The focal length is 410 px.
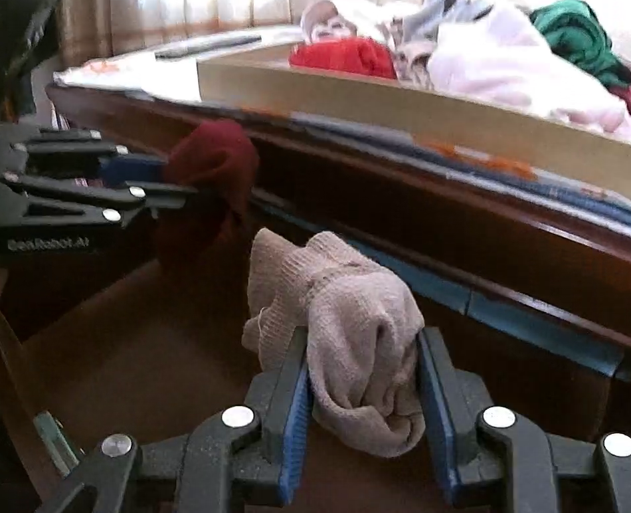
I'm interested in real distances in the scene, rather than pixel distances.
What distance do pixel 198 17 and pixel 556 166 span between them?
1.04 m

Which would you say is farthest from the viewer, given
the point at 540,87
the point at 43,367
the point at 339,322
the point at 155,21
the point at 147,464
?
the point at 155,21

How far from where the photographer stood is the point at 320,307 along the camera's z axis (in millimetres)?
113

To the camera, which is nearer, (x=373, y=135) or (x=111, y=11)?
(x=373, y=135)

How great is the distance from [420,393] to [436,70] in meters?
0.20

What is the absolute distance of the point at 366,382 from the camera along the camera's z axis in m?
0.11

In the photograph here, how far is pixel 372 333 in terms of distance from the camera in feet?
0.35

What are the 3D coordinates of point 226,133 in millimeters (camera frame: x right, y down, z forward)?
(-49, -65, 207)

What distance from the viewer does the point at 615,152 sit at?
0.14 m

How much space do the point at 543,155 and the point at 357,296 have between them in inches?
4.51

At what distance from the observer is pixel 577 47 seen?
0.18 m

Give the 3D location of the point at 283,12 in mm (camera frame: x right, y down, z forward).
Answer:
(-88, -564, 822)

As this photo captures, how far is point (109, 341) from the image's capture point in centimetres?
29.5

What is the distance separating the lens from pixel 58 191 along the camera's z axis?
0.452 ft

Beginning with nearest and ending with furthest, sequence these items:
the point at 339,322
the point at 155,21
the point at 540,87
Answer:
the point at 339,322
the point at 540,87
the point at 155,21

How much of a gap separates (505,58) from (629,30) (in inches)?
19.76

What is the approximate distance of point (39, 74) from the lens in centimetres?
120.4

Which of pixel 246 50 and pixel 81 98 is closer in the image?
pixel 246 50

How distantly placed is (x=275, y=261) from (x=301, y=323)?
0.095ft

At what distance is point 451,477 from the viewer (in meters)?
0.07

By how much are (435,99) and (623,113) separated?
94mm

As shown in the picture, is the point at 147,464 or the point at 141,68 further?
the point at 141,68

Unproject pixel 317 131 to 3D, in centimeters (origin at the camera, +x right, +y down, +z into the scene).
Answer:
(0.0, -7.1, 22.2)
